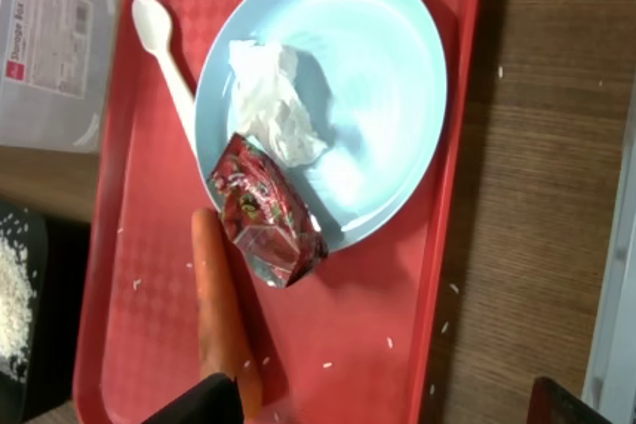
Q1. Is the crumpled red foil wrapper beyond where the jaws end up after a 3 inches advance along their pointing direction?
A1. Yep

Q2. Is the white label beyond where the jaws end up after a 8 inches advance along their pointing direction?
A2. Yep

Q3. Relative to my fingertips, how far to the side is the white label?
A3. I need to move sideways to line up with the white label, and the move is 9.7 inches left.

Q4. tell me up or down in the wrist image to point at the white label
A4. Seen from the hand camera, aiming at the white label calls for a shift up.

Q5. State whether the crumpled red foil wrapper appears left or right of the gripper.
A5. The crumpled red foil wrapper is positioned to the gripper's left.

